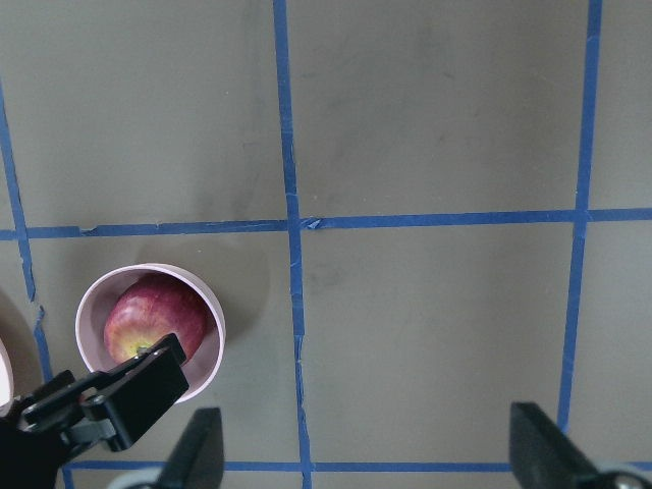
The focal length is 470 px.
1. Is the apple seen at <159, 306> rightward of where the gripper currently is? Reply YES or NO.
NO
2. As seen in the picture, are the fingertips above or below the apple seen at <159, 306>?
below
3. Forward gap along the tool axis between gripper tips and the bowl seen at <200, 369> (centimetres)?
22.7 cm
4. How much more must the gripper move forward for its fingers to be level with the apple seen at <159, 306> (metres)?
0.195 m
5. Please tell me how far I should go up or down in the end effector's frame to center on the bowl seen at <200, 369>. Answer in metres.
0.069 m down
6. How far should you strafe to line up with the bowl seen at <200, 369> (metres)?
0.121 m to the left
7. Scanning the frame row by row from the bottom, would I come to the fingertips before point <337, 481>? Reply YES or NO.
NO
